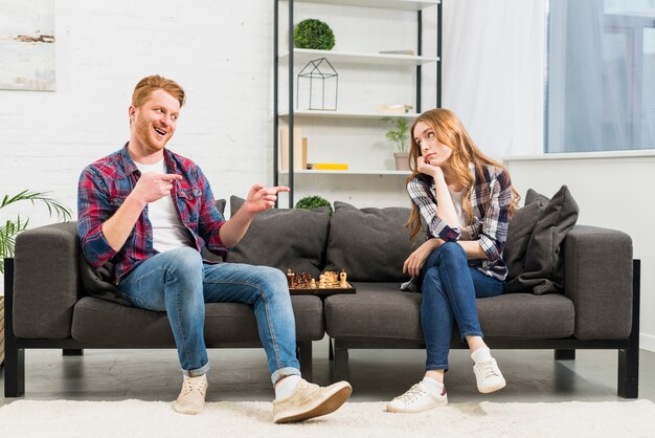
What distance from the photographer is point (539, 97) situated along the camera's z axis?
4922 mm

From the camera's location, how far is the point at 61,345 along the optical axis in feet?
9.45

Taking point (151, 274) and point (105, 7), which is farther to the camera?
point (105, 7)

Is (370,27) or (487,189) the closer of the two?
(487,189)

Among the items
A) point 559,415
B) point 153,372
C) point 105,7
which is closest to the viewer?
point 559,415

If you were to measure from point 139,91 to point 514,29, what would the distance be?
2.63 m

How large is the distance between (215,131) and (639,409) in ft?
10.2

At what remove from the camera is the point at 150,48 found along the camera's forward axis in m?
4.98

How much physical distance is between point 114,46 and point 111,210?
232 centimetres

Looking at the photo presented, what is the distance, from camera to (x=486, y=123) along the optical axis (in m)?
4.99

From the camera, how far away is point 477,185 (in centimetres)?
305

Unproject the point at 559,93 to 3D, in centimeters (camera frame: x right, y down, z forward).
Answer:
(130, -70, 480)

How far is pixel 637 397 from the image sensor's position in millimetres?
2980

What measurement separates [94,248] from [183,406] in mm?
587

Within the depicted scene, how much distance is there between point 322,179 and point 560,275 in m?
2.49

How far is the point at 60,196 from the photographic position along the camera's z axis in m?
4.88

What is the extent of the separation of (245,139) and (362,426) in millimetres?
2924

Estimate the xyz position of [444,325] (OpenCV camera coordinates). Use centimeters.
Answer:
(38, 35, 277)

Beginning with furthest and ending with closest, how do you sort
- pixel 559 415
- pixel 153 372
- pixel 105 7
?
pixel 105 7
pixel 153 372
pixel 559 415

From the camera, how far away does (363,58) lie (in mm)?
5176

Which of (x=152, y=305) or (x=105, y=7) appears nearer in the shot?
(x=152, y=305)

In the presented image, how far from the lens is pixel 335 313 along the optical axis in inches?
112

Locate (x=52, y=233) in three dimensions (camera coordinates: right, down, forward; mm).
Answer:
(-916, 47, 2844)
